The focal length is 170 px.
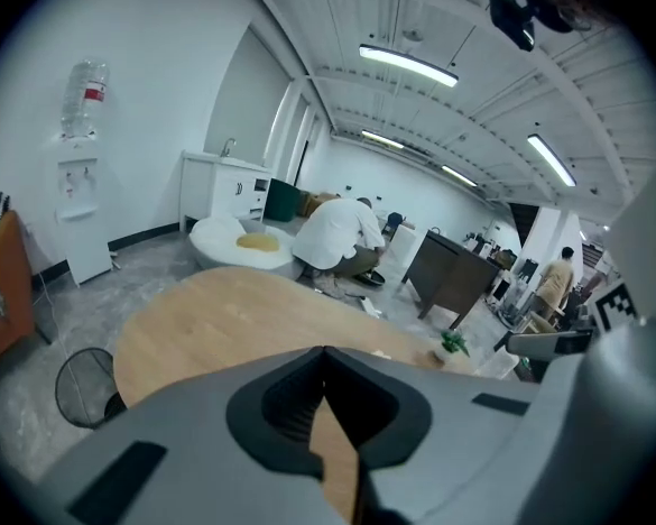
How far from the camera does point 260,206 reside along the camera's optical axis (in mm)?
2051

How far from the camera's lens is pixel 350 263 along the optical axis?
4.017 feet

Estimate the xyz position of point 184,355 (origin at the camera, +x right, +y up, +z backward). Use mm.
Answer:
(-243, -157, -210)

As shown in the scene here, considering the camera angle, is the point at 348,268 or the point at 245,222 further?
the point at 245,222

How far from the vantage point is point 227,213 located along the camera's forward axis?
1.46 metres

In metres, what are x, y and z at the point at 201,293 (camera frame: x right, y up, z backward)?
(-0.307, -0.074, -0.347)

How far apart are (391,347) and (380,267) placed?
203.0 cm

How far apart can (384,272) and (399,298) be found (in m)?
0.61

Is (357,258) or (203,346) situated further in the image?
(357,258)

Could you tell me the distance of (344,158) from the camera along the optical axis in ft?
16.65

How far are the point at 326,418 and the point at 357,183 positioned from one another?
19.560 ft

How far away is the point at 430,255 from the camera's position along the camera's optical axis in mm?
1648

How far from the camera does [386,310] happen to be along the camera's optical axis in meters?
1.40

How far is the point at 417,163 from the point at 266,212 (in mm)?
4841

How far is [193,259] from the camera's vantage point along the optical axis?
3.632ft

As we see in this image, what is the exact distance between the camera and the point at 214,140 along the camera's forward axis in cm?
140.7

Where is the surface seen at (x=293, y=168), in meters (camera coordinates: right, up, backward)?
(-0.822, 2.260, -3.721)

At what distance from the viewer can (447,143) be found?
303.1 cm

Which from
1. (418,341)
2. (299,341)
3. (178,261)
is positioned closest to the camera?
(299,341)

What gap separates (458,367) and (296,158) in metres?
4.41

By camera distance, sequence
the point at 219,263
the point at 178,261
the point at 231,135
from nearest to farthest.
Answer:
the point at 219,263
the point at 178,261
the point at 231,135

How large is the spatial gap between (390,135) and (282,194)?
3.48m

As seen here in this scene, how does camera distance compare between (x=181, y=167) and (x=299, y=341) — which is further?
(x=181, y=167)
